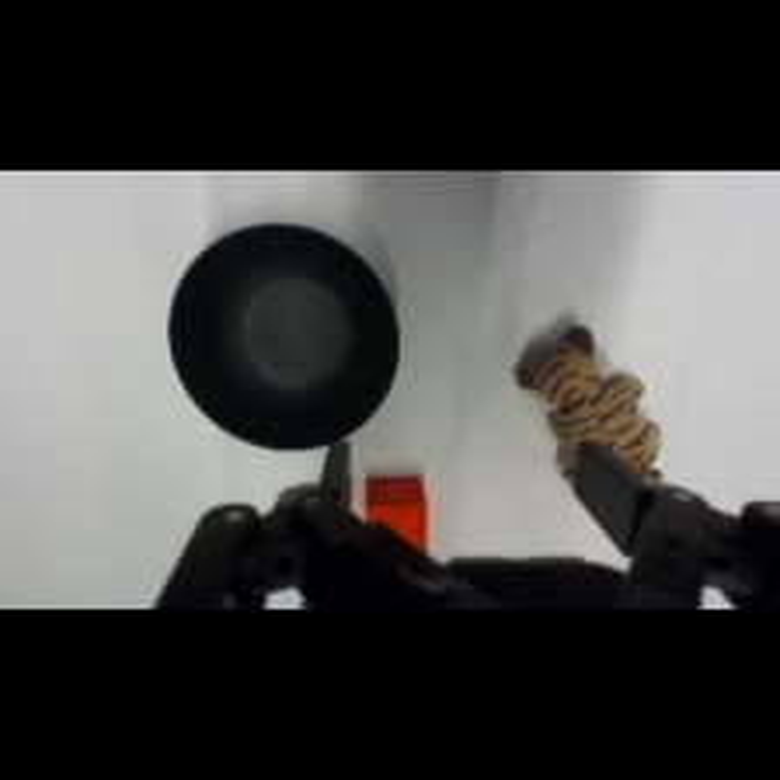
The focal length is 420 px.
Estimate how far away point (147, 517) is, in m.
0.436
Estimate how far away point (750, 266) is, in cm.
37.2
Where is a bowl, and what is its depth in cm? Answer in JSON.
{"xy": [283, 336], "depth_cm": 37.6}
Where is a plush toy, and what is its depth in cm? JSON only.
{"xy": [593, 409], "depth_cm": 34.0}
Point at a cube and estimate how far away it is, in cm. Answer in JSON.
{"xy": [398, 506], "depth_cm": 37.9}
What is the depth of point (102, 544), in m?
0.445
